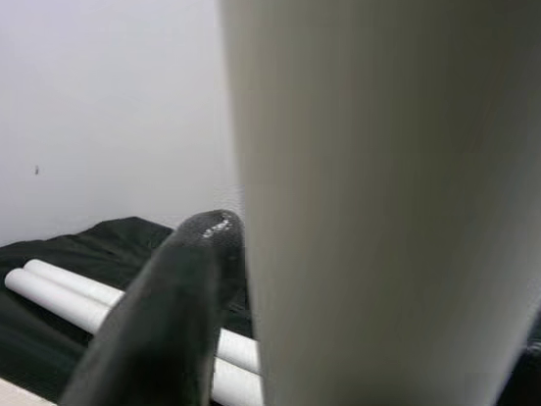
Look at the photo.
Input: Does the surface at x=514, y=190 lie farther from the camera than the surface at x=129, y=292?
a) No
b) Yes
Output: a
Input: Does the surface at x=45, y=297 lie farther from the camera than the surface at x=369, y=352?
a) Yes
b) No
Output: a
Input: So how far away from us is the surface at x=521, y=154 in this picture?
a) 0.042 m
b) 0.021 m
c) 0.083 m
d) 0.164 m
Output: a
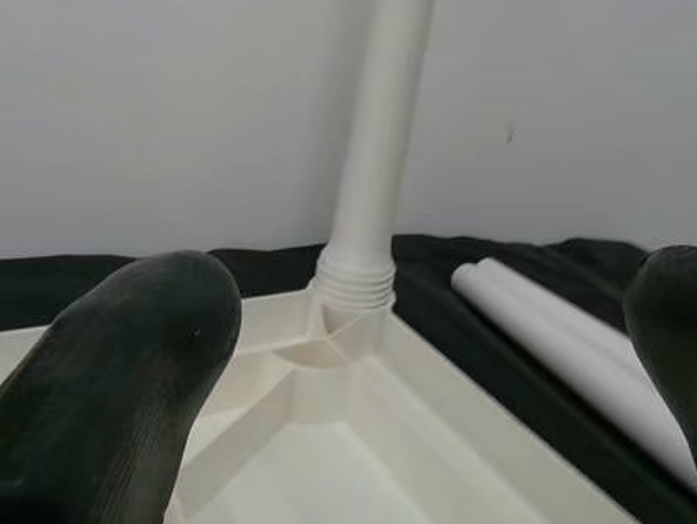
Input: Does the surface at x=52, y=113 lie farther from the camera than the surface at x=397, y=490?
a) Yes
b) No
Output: a
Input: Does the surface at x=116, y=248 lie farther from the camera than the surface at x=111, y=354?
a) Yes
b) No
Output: a
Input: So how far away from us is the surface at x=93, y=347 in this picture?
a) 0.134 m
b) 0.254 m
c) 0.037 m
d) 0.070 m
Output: d
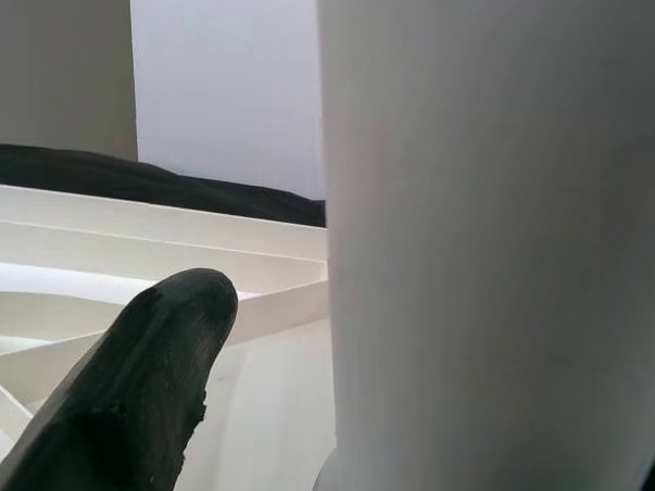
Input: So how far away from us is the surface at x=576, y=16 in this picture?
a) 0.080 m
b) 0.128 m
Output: a
